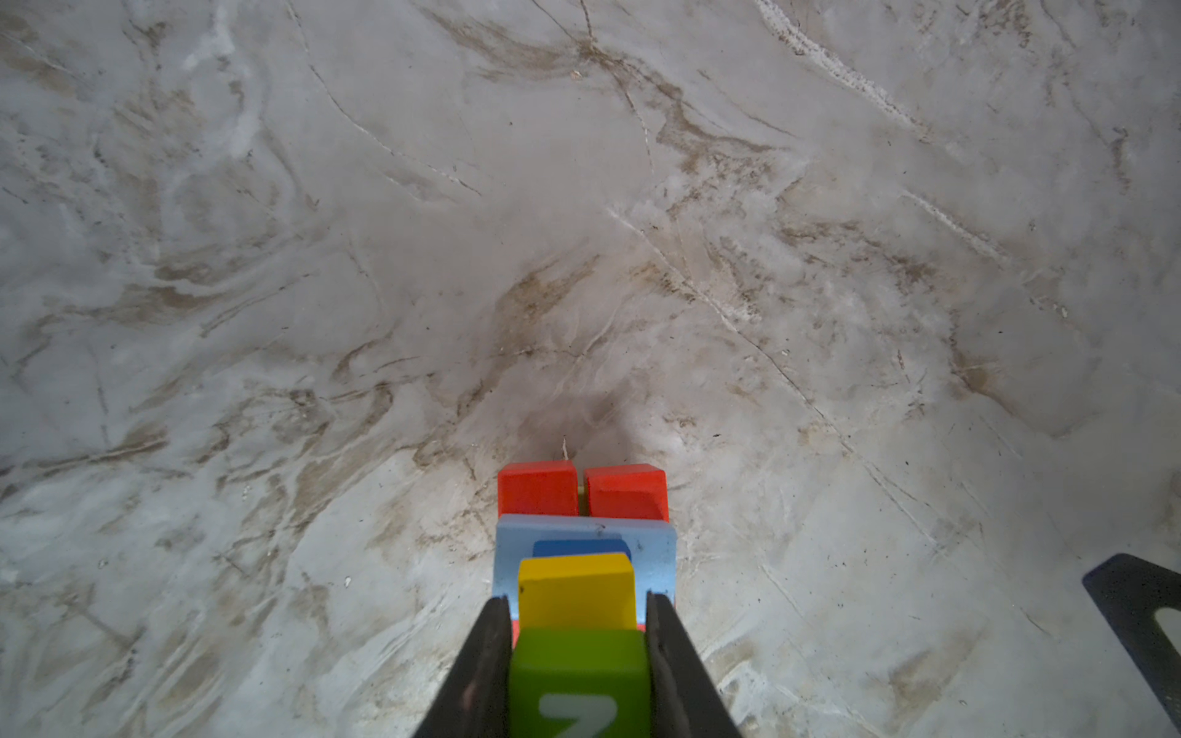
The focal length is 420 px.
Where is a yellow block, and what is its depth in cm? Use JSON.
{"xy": [572, 590], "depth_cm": 10.7}
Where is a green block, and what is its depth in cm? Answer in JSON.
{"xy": [580, 690], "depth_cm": 8.0}
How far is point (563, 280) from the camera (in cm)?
20.6
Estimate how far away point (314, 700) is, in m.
0.184
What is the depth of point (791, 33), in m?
0.224
